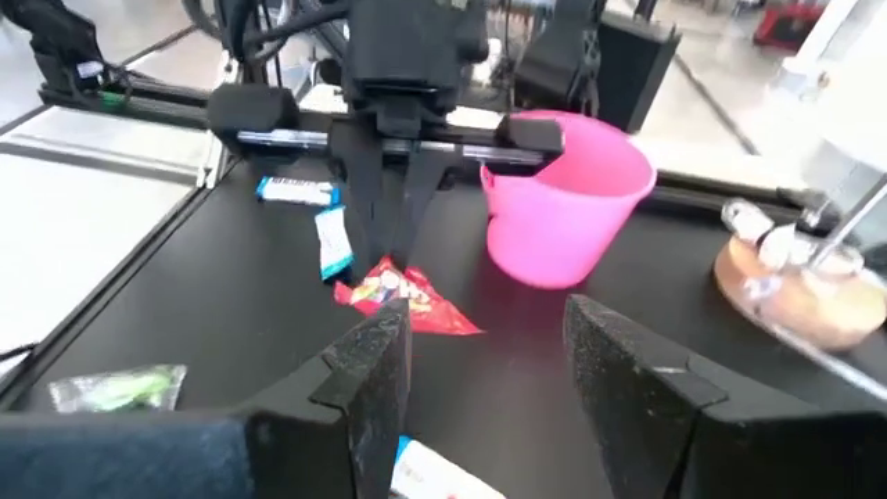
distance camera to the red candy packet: 8.6 inches
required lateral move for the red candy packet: left
